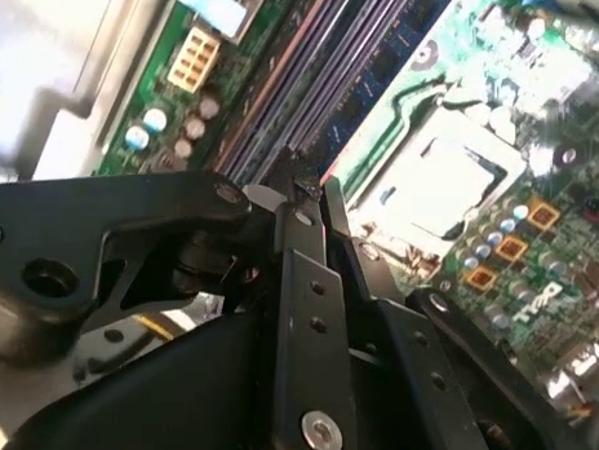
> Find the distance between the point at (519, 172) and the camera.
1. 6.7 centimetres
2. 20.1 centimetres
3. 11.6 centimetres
2
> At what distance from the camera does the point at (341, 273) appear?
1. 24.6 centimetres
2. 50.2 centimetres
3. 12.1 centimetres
3
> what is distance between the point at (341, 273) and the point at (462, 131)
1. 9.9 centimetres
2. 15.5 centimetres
1
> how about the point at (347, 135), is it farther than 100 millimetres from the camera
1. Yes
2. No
1
